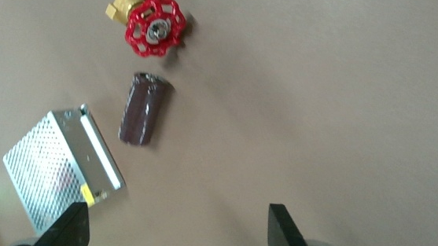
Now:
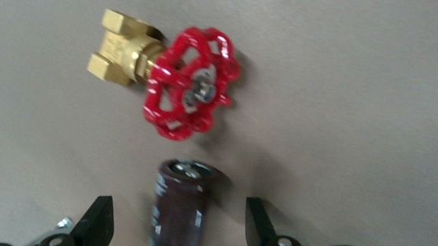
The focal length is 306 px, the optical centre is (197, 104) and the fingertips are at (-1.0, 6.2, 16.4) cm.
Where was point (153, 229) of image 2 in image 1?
[126, 106]
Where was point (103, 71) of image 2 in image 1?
[113, 15]
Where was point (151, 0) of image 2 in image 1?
out of view
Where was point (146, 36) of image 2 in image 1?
out of view
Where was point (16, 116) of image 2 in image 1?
[62, 37]
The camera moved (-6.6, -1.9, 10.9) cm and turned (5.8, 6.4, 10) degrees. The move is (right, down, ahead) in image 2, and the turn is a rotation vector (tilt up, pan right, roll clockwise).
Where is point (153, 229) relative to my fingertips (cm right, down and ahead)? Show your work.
In image 1: (126, 106)
Lens distortion: small
With the camera's turn undone = (126, 106) rotated by (-5.8, -6.4, -10) degrees = (93, 153)
Disparity in y = 153 - 229 = -76 px
Pixels from centre = 153 - 104 = 49 px
Depth = (focal length * move down - pixels from centre * move ahead) / disparity = (306 * (-1.9) - 49 * 10.9) / (-76) = (-581.4 - 534.1) / (-76) = -1115.5 / (-76) = 14.7 cm
Right of the camera = (x - centre x) * depth / focal length = (153 - 197) * 14.7 / 306 = -2.1 cm
Down from the camera = (y - centre y) * depth / focal length = (229 - 104) * 14.7 / 306 = 6.0 cm
Offset = (right, down, depth) - fingertips = (-2.1, 6.0, 14.7) - (-1.0, 6.2, 16.4) = (-1.1, -0.2, -1.7) cm
Would closing now pinch that exact spot? yes
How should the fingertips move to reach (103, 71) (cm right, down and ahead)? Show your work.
In image 1: (113, 15)
Lens distortion: small
With the camera's turn undone = (113, 15) rotated by (-5.8, -6.4, -10) degrees = (65, 64)
Disparity in x = 65 - 103 = -38 px
Pixels from centre = 65 - 197 = -132 px
Depth = (focal length * move right - pixels from centre * move ahead) / disparity = (306 * (-6.6) - (-132) * 10.9) / (-38) = (-2019.6 - (-1438.8)) / (-38) = -580.8 / (-38) = 15.3 cm
Right of the camera = (x - centre x) * depth / focal length = (103 - 197) * 15.3 / 306 = -4.7 cm
Down from the camera = (y - centre y) * depth / focal length = (71 - 104) * 15.3 / 306 = -1.7 cm
Offset = (right, down, depth) - fingertips = (-4.7, -1.7, 15.3) - (-1.0, 6.2, 16.4) = (-3.7, -7.9, -1.1) cm
Would closing now pinch that exact spot? no
